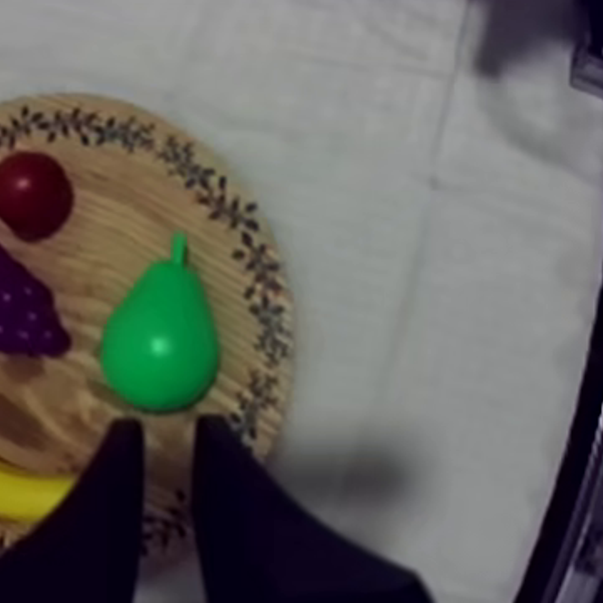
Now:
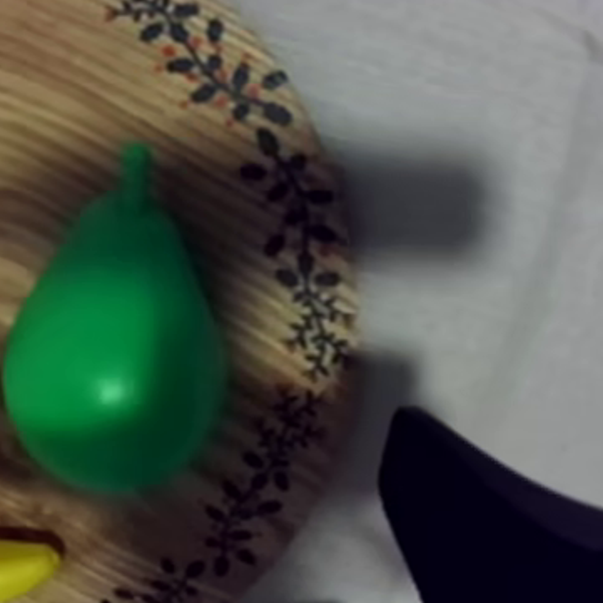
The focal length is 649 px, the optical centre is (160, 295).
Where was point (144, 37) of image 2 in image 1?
[186, 185]
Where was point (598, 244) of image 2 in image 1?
[445, 295]
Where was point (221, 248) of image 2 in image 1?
[220, 295]
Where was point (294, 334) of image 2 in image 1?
[259, 341]
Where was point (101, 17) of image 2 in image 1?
[164, 174]
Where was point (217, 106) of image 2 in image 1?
[222, 221]
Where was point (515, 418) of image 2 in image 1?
[400, 403]
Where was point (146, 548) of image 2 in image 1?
[168, 484]
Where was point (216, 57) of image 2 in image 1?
[222, 196]
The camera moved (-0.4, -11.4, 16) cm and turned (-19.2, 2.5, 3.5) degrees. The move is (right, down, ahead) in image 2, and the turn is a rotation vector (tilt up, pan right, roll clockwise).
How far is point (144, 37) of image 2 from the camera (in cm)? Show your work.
Match in image 1: (186, 185)
Lens distortion: too large to triangulate
Depth by eye ≈ 19.3 cm
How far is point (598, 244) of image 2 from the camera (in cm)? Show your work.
Match in image 1: (445, 295)
Lens distortion: too large to triangulate
Depth by eye ≈ 19.4 cm
